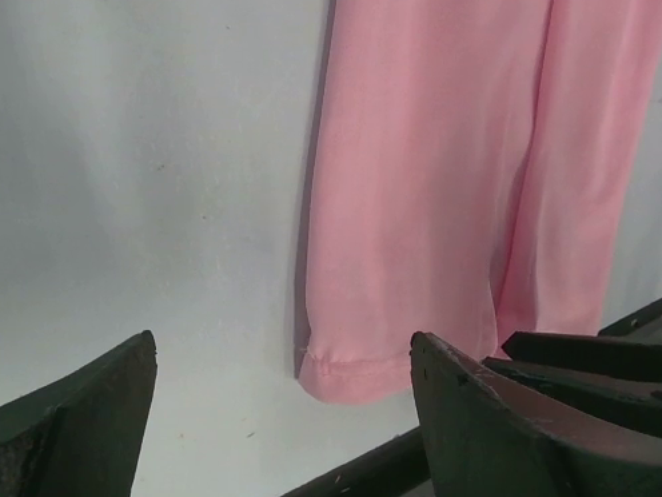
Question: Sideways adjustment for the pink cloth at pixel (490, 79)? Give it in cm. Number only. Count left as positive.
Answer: -10

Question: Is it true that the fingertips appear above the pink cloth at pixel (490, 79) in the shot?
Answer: no

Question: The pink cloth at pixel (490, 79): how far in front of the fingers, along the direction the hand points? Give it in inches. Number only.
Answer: 6

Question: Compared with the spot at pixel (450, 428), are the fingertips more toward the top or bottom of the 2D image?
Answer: top

